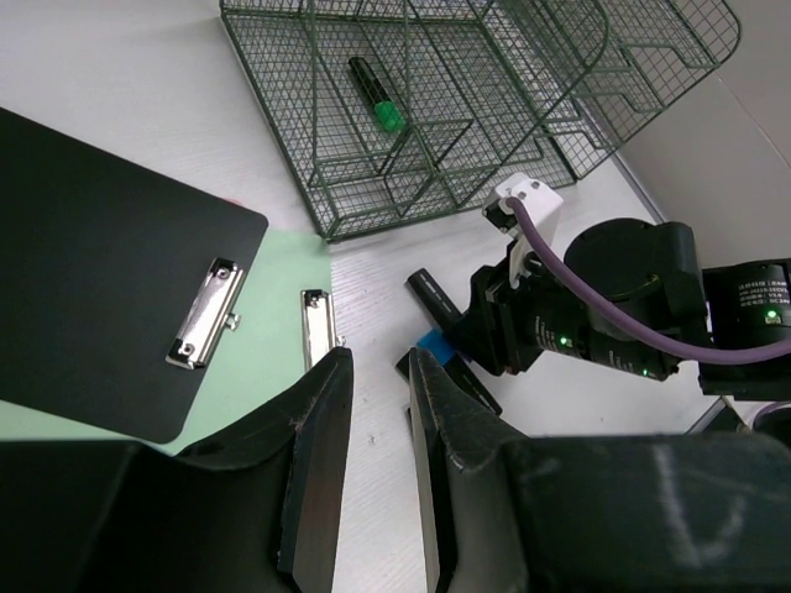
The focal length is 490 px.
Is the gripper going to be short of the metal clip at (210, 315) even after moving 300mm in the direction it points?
no
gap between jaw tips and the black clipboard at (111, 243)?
338mm
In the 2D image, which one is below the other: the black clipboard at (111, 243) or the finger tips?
the finger tips
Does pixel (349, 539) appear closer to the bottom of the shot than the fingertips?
yes
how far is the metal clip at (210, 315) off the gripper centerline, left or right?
left 147mm
